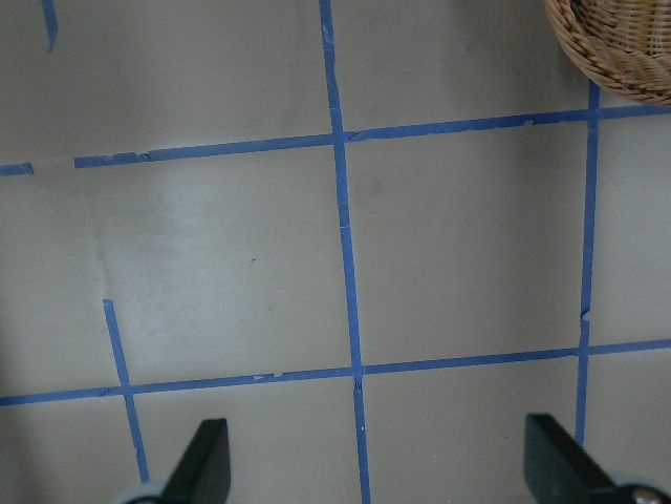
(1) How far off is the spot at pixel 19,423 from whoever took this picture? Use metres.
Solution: 0.520 m
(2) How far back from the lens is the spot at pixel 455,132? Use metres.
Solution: 0.449 m
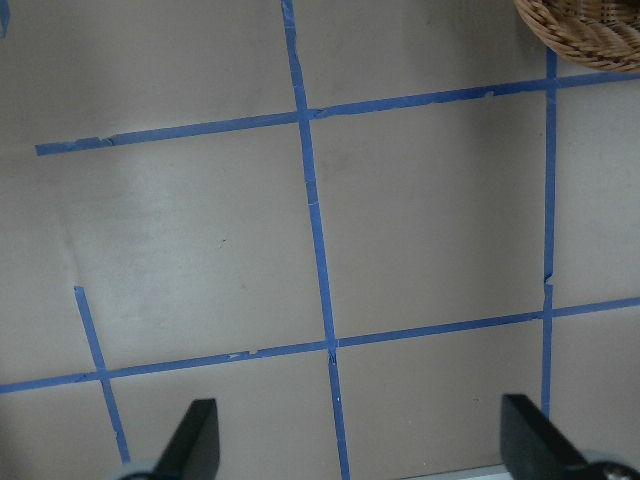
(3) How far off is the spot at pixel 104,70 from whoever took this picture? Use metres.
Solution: 0.410 m
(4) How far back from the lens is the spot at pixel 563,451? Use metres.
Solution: 0.112 m
